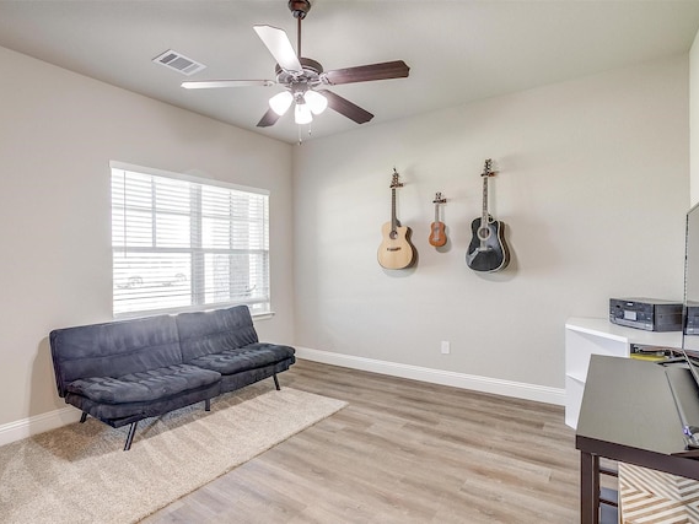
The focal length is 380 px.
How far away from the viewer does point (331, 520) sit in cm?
182

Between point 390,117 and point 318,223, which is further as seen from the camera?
point 318,223

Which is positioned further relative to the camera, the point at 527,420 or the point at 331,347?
the point at 331,347

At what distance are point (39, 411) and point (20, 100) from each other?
7.50ft

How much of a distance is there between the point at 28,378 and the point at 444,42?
12.5ft

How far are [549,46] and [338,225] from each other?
8.72 ft

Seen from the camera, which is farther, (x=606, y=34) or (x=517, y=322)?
(x=517, y=322)

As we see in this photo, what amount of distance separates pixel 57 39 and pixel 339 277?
321 cm

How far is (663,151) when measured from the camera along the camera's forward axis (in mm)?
2834

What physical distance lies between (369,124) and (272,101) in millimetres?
2048

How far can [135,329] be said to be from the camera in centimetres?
312

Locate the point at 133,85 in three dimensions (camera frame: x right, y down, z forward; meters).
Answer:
(-1.83, -1.50, 3.21)

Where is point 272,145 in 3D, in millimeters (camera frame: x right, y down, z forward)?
(-958, -1445, 4695)

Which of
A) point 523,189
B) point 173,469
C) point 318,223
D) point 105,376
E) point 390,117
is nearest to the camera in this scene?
point 173,469

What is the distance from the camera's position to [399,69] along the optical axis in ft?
6.78

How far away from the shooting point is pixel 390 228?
4.04 meters

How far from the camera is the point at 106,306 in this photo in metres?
3.18

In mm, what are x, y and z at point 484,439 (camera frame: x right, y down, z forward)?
(929, 1225, 2614)

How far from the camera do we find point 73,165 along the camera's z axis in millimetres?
2980

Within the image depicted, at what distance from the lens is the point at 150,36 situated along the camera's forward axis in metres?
2.52

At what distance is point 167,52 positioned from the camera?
106 inches

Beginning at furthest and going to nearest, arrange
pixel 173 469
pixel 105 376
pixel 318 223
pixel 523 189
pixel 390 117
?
1. pixel 318 223
2. pixel 390 117
3. pixel 523 189
4. pixel 105 376
5. pixel 173 469

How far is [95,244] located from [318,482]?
2.56 metres
